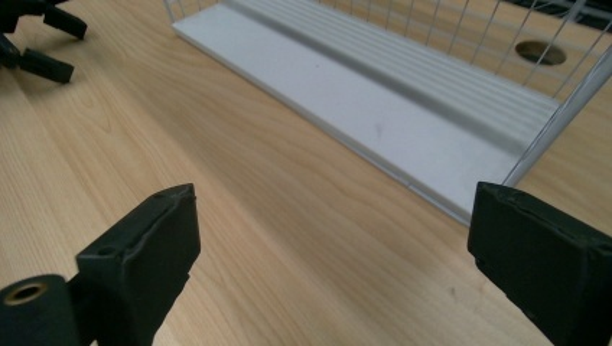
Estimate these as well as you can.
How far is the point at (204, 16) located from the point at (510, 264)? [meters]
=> 0.418 m
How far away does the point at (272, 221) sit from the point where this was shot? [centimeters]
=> 22.8 cm
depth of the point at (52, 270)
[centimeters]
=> 21.2 cm
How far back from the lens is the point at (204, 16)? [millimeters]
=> 388 mm
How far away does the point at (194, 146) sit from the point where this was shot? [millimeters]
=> 276 mm
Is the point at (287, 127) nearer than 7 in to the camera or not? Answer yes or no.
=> No
